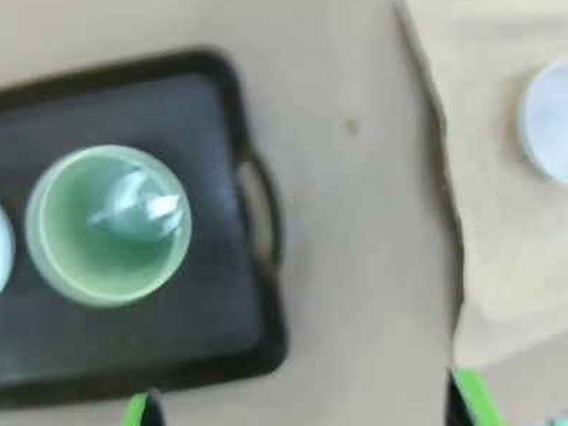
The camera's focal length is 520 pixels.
Question: How far away from the viewer does pixel <159, 386> sit? A rough figure will do.
Answer: 44 centimeters

Question: Please report the distance between the lens and pixel <474, 197>. A rough figure will do.
Answer: 46 centimeters

Question: What's the range from the camera to pixel <36, 2>? A rough figure will do.
Answer: 39 centimeters

Question: How far away does pixel <337, 241> sit from the point where this was shot? A rough figure will do.
Answer: 49 centimeters

Question: Pixel <400, 171> is how far from the camera? A rough figure will do.
Answer: 49 centimeters

